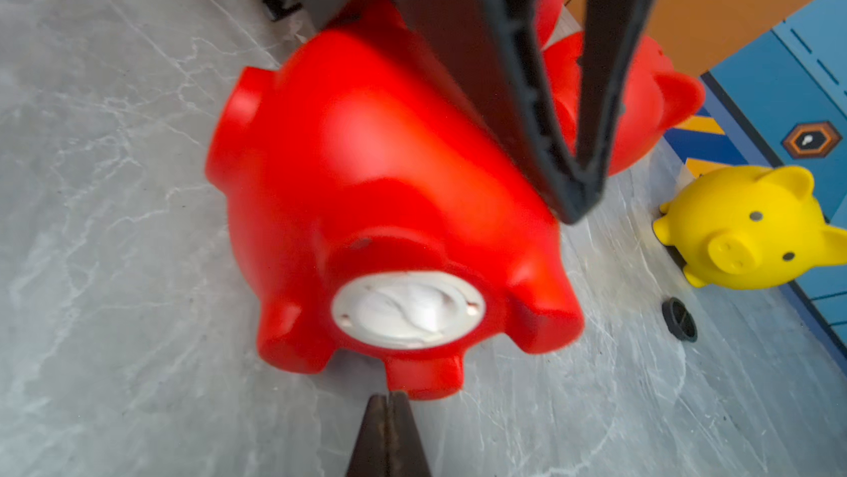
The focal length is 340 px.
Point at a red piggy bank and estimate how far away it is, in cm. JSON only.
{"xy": [395, 231], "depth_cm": 7.5}
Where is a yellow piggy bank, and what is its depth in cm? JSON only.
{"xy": [744, 224], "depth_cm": 28.2}
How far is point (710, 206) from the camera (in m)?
0.302
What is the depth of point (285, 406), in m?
0.130
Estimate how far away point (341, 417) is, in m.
0.138
